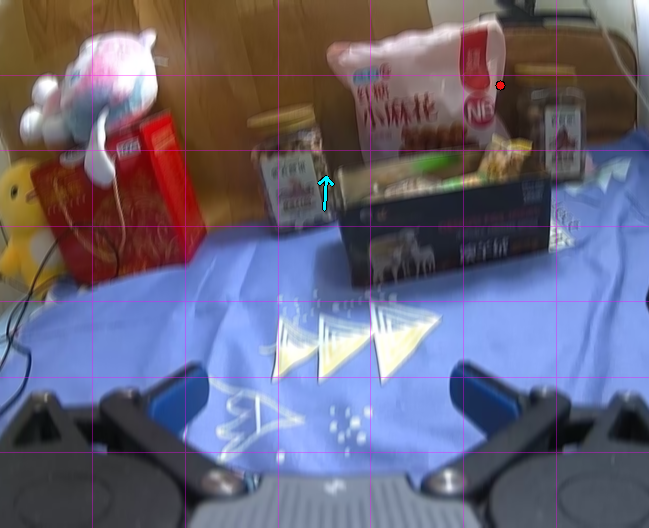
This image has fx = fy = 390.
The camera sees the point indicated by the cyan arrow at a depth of 48.6 centimeters.
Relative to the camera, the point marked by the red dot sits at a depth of 43.7 centimeters.
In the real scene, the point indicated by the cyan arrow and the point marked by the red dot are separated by 26.9 centimeters, point to point.
